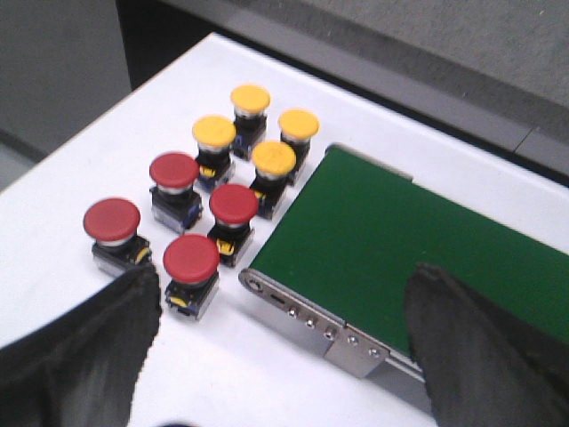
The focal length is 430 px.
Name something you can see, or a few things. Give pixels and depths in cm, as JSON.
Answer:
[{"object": "worktop", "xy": [81, 178], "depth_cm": 42.0}, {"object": "red buttons", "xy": [190, 258], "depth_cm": 30.4}]

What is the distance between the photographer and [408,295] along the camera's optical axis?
120 mm

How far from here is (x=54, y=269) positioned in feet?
1.182

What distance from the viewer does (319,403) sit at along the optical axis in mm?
330

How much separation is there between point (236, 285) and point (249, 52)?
0.331m

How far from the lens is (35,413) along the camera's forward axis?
6.4 centimetres

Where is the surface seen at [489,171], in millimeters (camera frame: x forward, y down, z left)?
(505, -26, -235)

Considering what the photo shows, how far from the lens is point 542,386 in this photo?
6.7cm

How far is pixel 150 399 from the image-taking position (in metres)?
0.315

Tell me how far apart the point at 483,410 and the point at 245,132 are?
1.235 feet

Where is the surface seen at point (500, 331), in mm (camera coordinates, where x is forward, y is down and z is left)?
(79, 25, -39)

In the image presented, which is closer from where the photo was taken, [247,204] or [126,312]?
[126,312]

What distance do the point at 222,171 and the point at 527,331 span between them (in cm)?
35.2

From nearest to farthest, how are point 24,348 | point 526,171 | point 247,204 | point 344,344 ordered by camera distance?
point 24,348, point 344,344, point 247,204, point 526,171

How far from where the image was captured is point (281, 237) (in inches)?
13.12

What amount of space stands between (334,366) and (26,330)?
237 mm

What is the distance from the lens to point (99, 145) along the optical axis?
0.448 metres
